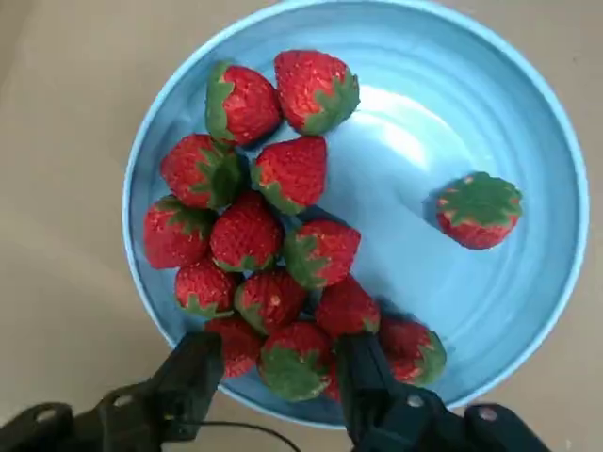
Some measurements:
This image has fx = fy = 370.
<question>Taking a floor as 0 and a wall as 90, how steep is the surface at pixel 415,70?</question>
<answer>20 degrees</answer>
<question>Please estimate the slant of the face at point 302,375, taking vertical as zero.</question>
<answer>80 degrees</answer>
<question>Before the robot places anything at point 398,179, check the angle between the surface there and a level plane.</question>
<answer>1 degree</answer>
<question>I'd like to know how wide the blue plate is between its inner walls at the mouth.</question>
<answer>0.19 m</answer>
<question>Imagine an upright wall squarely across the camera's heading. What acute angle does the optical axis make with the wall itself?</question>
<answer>18 degrees</answer>
